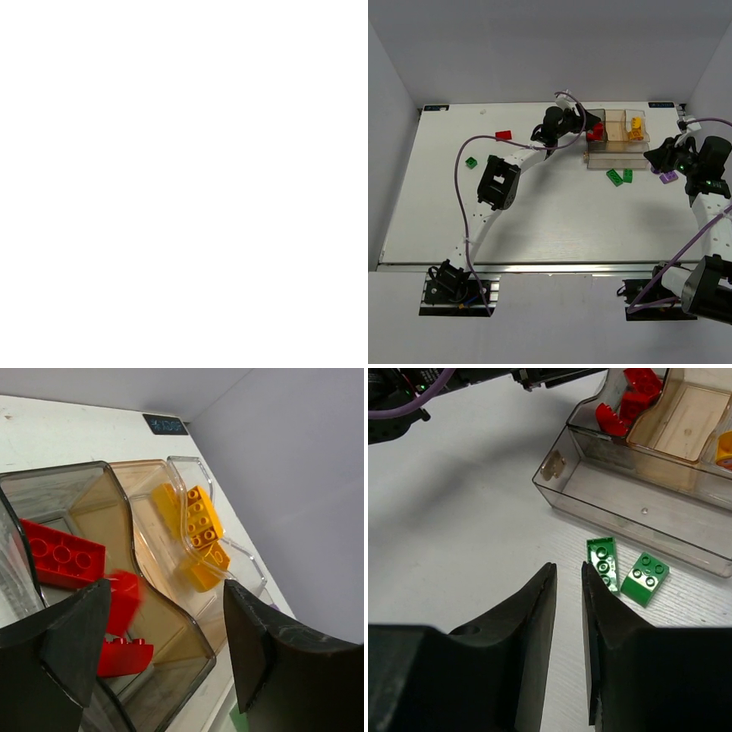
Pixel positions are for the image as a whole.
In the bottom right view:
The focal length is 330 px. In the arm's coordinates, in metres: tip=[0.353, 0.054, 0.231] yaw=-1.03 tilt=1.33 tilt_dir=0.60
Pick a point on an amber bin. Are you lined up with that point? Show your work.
Amber bin: at (688, 413)
Where the gripper would land if it went straight down: (624, 636)
Offset right in the picture ≈ 0.097 m
Offset up in the picture ≈ 0.273 m
Picture right, in the arm's axes = (cos(yaw), sin(yaw)) = (cos(-1.03), sin(-1.03)) = (0.515, -0.857)
Picture up, in the arm's axes = (-sin(yaw), cos(yaw)) = (0.857, 0.515)
Move = offset right × picture right + offset up × picture up = 0.097 × (0.515, -0.857) + 0.273 × (0.857, 0.515) = (0.284, 0.057) m
Target = tip + move = (0.353, 0.054) + (0.284, 0.057) = (0.637, 0.111) m
Length of the move = √(0.284² + 0.057²) = 0.290 m
Lined up (within 0.02 m)? 0.290 ≥ 0.02, so no
